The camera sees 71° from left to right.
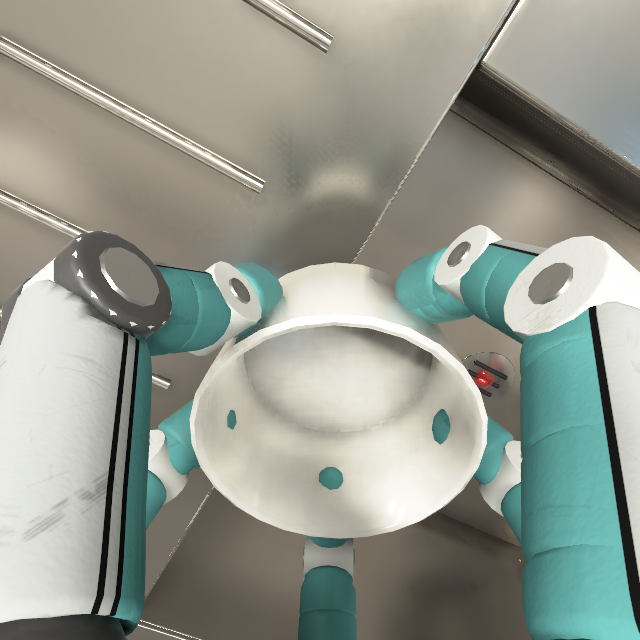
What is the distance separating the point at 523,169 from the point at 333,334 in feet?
1.115

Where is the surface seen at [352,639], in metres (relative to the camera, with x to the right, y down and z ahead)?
(0.010, 0.094, 0.131)

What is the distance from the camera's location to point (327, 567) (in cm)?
14.3

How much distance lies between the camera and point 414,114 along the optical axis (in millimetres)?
170

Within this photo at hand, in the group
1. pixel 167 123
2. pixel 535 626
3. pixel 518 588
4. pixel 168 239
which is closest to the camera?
pixel 535 626

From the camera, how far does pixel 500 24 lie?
0.156 meters

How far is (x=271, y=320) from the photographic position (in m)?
0.108

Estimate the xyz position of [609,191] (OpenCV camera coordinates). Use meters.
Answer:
(0.181, -0.080, 0.280)

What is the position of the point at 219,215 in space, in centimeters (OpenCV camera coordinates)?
(-4.3, -4.4, 19.1)

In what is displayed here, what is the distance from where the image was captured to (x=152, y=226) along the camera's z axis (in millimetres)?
194

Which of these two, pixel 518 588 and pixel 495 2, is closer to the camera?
pixel 495 2

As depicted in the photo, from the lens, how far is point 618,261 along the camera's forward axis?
0.198ft

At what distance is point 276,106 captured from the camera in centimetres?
17.0

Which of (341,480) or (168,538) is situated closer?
(341,480)

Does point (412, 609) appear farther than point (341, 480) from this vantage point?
Yes

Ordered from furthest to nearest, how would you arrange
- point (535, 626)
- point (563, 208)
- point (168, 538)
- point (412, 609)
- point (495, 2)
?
1. point (412, 609)
2. point (563, 208)
3. point (168, 538)
4. point (495, 2)
5. point (535, 626)

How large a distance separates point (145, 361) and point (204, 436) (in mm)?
68

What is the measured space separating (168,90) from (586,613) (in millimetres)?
189

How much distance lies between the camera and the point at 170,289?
77 millimetres

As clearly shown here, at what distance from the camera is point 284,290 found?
0.418 feet

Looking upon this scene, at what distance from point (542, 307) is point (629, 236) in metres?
0.456

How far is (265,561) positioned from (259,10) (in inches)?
17.41

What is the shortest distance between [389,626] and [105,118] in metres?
0.493
